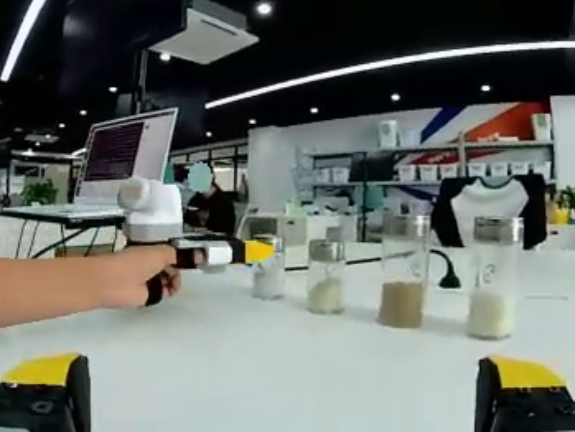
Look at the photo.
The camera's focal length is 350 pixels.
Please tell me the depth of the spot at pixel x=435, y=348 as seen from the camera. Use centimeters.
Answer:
28.6
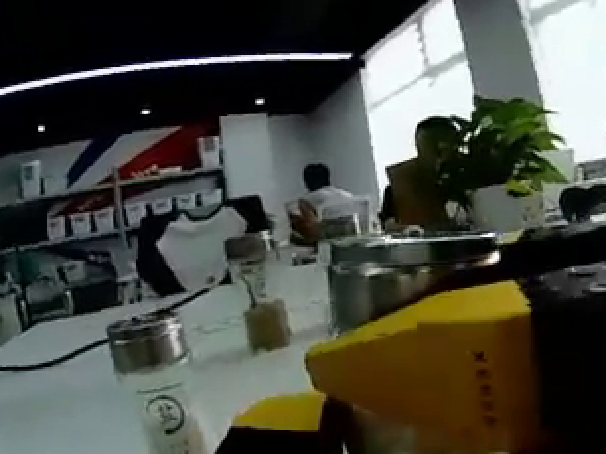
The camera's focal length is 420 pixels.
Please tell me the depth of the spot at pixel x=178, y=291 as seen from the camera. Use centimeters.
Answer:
125.7
